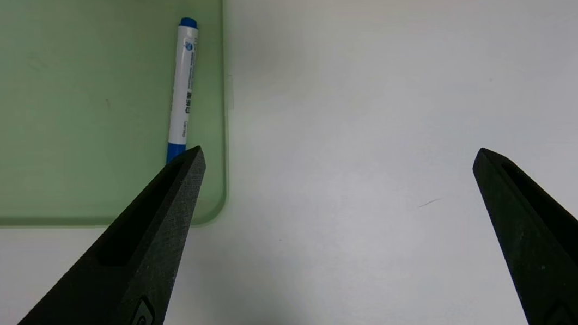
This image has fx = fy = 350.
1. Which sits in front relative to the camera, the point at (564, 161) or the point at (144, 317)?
The point at (144, 317).
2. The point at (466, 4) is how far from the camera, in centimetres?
About 32.4 centimetres.
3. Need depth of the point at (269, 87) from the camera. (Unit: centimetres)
About 33.0 centimetres.
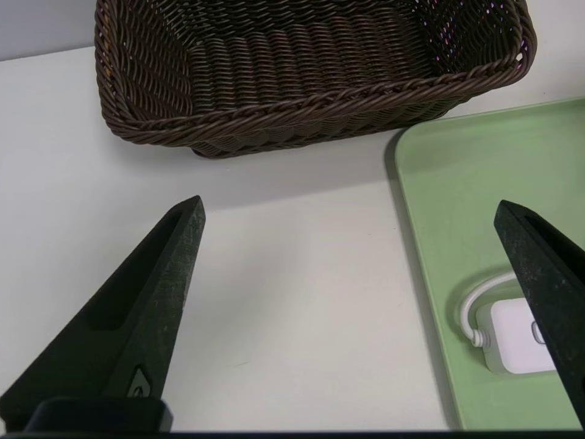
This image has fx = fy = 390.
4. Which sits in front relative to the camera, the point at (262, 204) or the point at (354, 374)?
The point at (354, 374).
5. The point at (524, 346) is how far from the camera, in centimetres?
About 24.7 centimetres.
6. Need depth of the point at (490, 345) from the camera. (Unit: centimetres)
About 25.8 centimetres.
